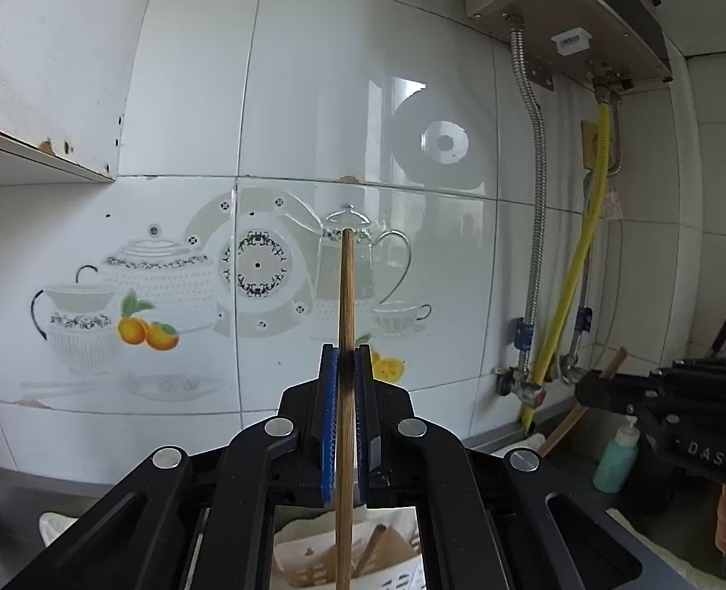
Checking: how far is point <484, 370> from my camera right now, in centimetres? Number only. -> 50.4
the camera and point <380, 449> more than 12 cm apart? -> no
What is the distance between the camera and point <604, 337>, in centimetres? Number only. -> 60.7
Tell me the distance from the viewpoint to point <369, 57>. Report lengths in centimetres. Number only. -> 34.7
Camera distance of point <225, 199>, in centimetres? Number only. -> 32.3
Depth to point <328, 31>, please. Report lengths in centimetres. Number only. -> 32.3
Can you tell how far point <119, 454> is from the camera, in centimetres? Number only. -> 32.3
